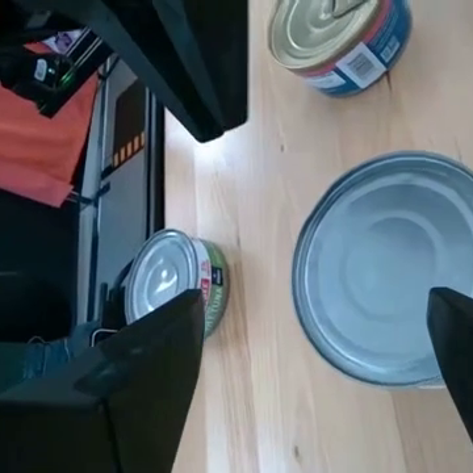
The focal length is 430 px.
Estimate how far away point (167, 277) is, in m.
0.319
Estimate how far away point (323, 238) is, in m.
0.171
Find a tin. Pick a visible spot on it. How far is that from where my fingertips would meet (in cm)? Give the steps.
Where the fingertips would meet: at (316, 308), depth ≈ 10.9 cm
Tin: at (338, 38), depth ≈ 24.2 cm
Ahead = object depth - fingertip depth = 24.2 - 10.9 = 13.3 cm
Right of the fingertips ≈ 2.6 cm
Down from the fingertips ≈ -13.1 cm
Straight-line distance = √(ahead² + right² + down²) = √(13.3² + 2.6² + (-13.1)²) = 18.8 cm
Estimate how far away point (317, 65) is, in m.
0.251
